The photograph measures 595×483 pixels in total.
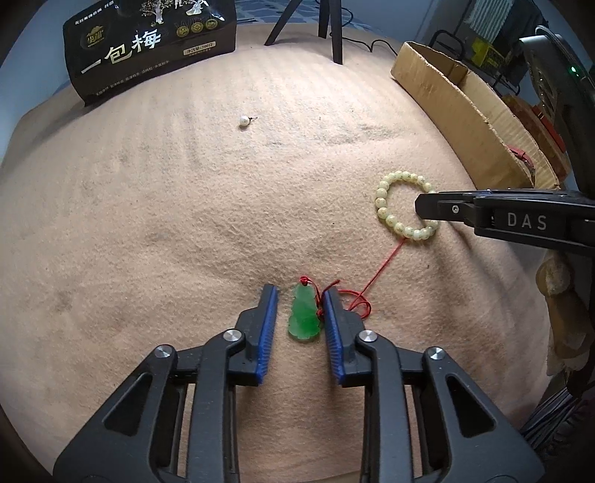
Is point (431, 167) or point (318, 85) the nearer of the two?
point (431, 167)

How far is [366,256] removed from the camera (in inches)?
5.35

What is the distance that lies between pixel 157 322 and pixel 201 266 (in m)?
0.04

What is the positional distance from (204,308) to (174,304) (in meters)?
0.02

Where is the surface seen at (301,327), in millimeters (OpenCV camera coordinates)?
(2, 49, 113)

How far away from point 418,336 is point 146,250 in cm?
17.7

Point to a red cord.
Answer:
(371, 282)

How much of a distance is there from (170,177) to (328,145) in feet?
0.40

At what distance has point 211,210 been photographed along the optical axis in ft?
0.44

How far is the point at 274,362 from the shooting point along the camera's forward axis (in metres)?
0.10

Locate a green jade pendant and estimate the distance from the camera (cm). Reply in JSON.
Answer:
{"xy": [304, 316], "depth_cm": 11.5}

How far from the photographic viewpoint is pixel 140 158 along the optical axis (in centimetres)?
14.7

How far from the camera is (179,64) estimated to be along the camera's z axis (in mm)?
215

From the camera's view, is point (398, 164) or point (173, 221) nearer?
point (173, 221)

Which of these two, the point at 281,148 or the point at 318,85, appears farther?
the point at 318,85

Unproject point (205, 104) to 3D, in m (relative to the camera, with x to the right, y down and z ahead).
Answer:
(-0.088, -0.124, 0.181)

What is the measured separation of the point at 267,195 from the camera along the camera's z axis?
14.4 cm

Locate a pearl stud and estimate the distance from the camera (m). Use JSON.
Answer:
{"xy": [244, 121], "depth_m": 0.169}

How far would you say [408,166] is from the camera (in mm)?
174

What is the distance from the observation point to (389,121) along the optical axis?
0.658 ft
